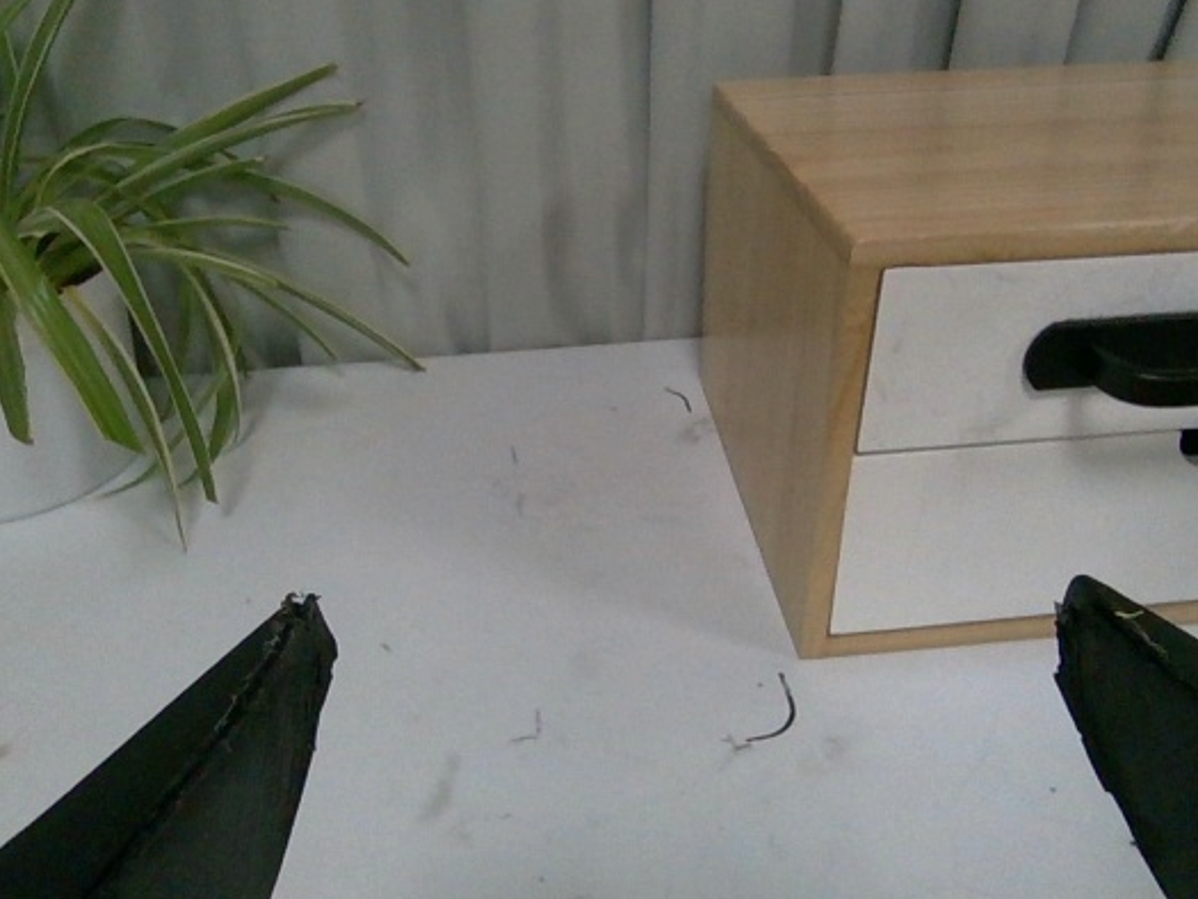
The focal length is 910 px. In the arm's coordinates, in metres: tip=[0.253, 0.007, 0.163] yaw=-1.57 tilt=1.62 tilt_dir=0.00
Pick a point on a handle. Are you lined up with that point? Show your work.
Handle: at (1178, 357)
Spot straight below the gripper: below the image
Error right in the image ≈ 0.209 m
Error up in the image ≈ 0.215 m
Image right, in the arm's axes = (cos(yaw), sin(yaw)) = (cos(-1.57), sin(-1.57)) = (0.001, -1.000)
Image up, in the arm's axes = (-sin(yaw), cos(yaw)) = (1.000, 0.001)
Move = error right × image right + error up × image up = 0.209 × (0.001, -1.000) + 0.215 × (1.000, 0.001) = (0.215, -0.209) m
Target = tip + move = (0.253, 0.007) + (0.215, -0.209) = (0.468, -0.202) m
Distance to move = √(0.215² + (-0.209)²) = 0.300 m
Lined up (within 0.02 m)? 0.300 ≥ 0.02, so no
